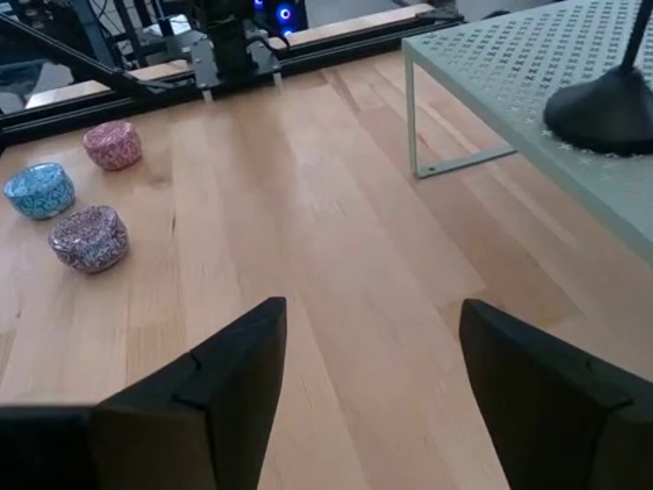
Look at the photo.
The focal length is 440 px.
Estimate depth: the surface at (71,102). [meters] 0.675
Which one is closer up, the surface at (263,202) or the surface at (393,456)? surface at (393,456)
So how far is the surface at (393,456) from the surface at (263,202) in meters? 0.283
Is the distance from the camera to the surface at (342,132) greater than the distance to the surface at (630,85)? yes
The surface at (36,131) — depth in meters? 0.636
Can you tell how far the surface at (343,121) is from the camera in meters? 0.560
